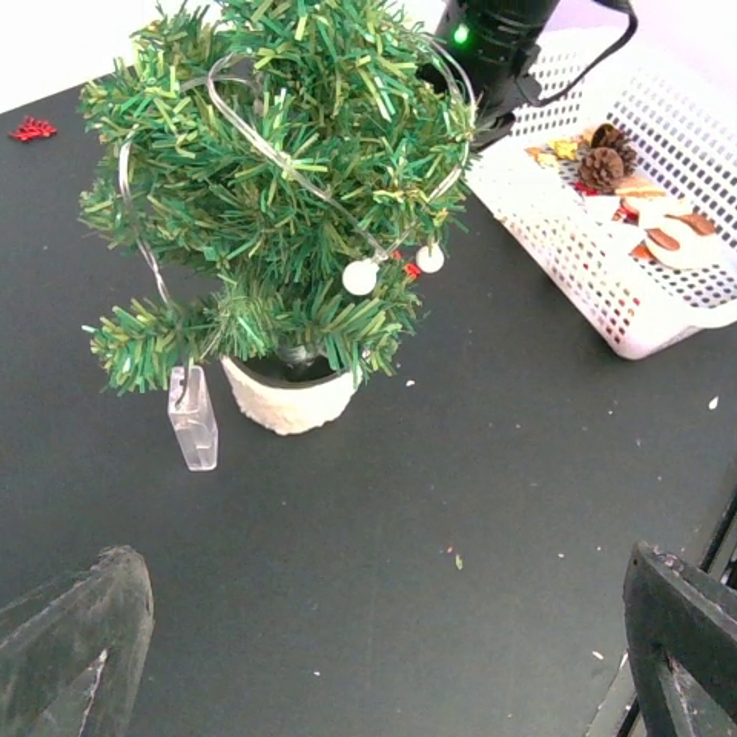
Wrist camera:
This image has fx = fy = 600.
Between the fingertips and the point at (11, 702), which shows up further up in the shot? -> In the shot, the fingertips appear further up.
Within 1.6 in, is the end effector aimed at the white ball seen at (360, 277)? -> Yes.
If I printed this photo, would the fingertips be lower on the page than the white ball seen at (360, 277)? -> Yes.
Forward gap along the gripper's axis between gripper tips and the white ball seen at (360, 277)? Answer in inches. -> That'd be 7.6 in.
